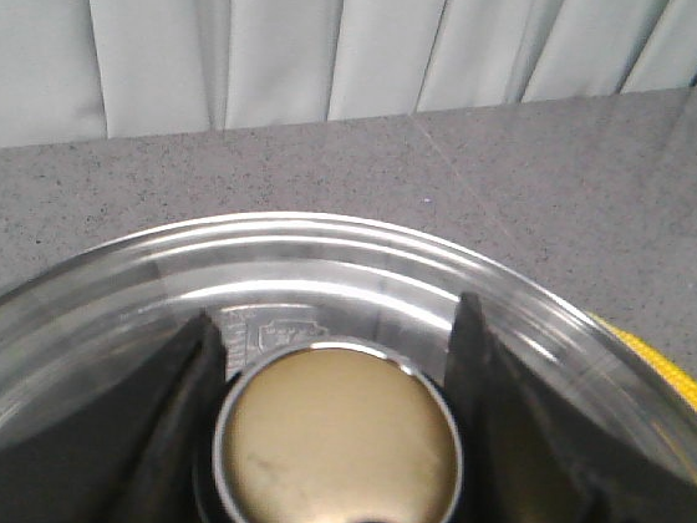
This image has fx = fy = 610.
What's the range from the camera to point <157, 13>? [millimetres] 426 millimetres.
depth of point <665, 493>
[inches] 2.8 inches.
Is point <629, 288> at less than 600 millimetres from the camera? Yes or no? Yes.
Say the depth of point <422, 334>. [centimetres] 20.9 centimetres.
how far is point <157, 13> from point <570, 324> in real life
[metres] 0.372 metres.
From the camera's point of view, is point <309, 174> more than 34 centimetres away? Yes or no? Yes.
